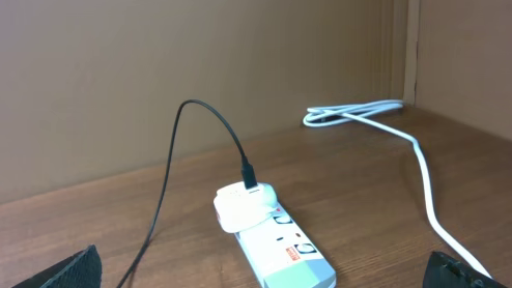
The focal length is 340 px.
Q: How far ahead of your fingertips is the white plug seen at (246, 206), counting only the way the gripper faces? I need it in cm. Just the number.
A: 23.3
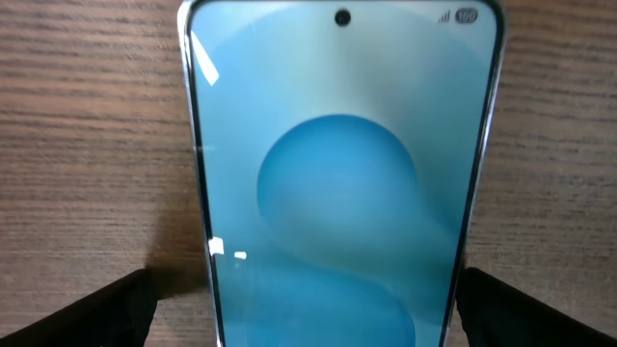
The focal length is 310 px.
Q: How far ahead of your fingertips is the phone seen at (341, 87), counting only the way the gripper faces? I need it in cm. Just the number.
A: 0.8
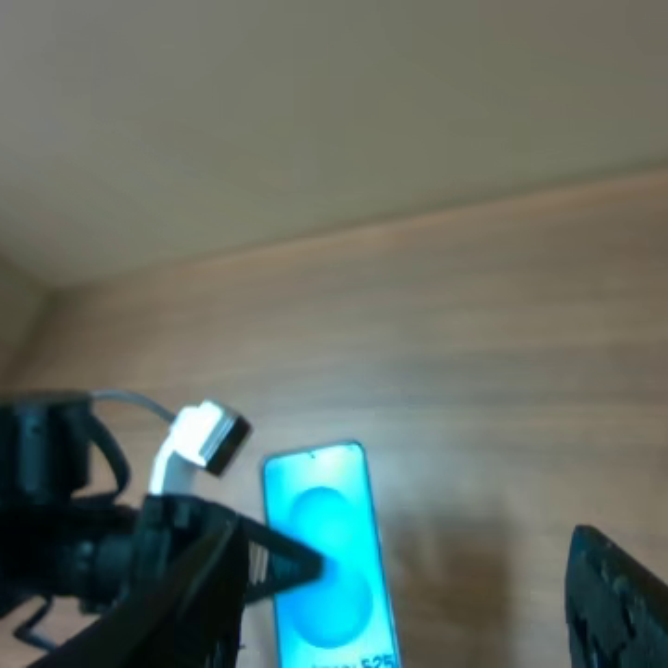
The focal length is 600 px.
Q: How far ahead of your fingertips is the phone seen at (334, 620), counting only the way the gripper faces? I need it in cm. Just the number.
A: 18.0
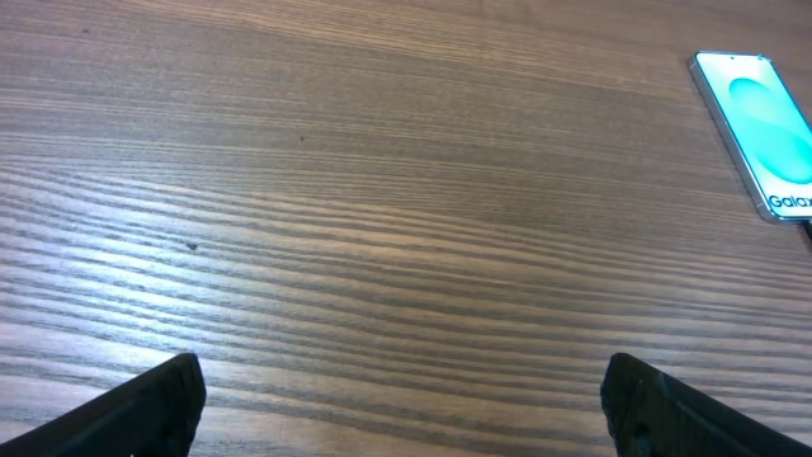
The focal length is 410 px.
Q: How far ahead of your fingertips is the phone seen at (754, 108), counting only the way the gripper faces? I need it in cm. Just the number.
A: 23.8
